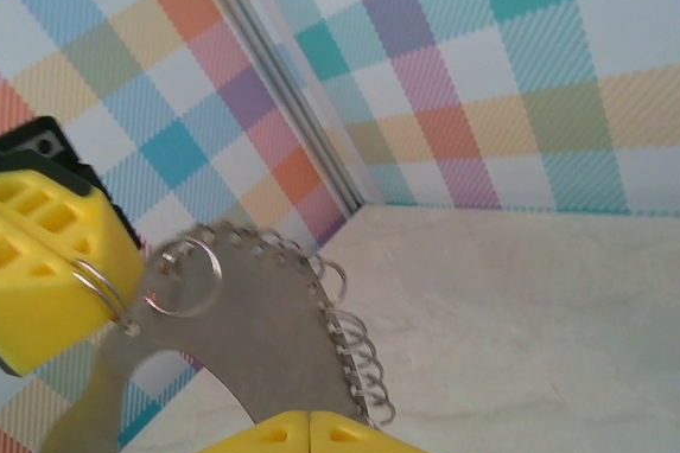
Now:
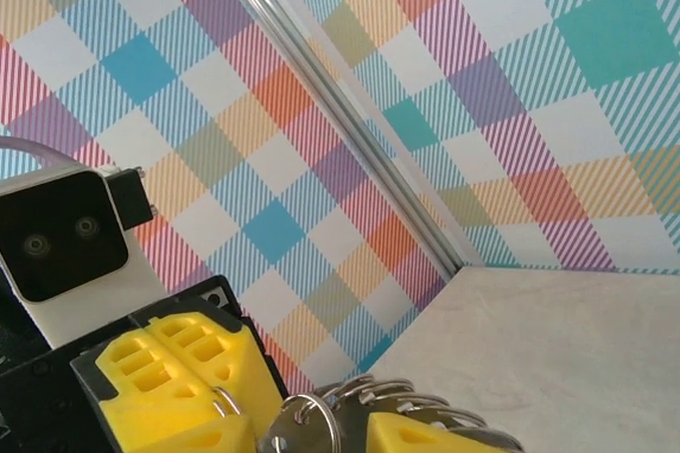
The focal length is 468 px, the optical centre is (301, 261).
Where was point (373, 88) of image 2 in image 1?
[286, 7]
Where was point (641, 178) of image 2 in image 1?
[530, 117]
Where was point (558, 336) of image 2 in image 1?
[447, 265]
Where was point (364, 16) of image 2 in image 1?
out of view
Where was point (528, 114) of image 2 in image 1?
[437, 46]
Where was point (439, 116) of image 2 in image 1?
[352, 44]
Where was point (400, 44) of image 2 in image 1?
out of view
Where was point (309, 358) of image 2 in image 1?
hidden
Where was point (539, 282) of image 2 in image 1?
[433, 219]
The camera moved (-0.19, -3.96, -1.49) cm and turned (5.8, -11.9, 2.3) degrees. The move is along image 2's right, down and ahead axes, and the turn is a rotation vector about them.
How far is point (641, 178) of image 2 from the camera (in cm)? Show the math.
Match in image 1: (530, 117)
Lens distortion: small
With the camera's turn undone = (530, 117) rotated by (-5.8, 11.9, -2.3) degrees = (651, 140)
Disparity in y = 140 - 178 = -38 px
Pixels from centre = 140 - 261 = -121 px
Depth = (focal length * move down - pixels from centre * move ahead) / disparity = (468 * (-3.96) - (-121) * (-1.49)) / (-38) = (-1853.28 - 180.29) / (-38) = -2033.57 / (-38) = 53.5 cm
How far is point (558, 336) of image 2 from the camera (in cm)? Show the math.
Match in image 1: (447, 265)
Lens distortion: small
With the camera's turn undone = (447, 265) rotated by (-5.8, 11.9, -2.3) degrees = (565, 307)
Disparity in y = 307 - 336 = -29 px
Pixels from centre = 307 - 261 = 46 px
Depth = (focal length * move down - pixels from centre * move ahead) / disparity = (468 * (-3.96) - 46 * (-1.49)) / (-29) = (-1853.28 - (-68.54)) / (-29) = -1784.74 / (-29) = 61.5 cm
